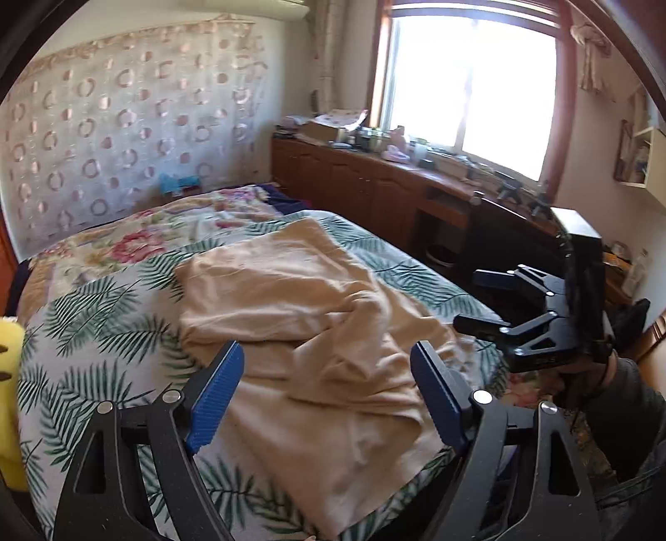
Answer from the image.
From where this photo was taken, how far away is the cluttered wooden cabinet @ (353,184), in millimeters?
about 1642 millimeters
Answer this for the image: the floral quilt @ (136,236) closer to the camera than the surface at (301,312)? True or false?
false
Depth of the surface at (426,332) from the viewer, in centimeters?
about 28.5 centimeters
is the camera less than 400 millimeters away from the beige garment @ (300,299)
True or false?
true
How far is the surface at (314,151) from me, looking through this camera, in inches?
about 69.6 inches
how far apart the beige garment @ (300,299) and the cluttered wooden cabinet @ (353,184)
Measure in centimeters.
about 151.7 centimeters
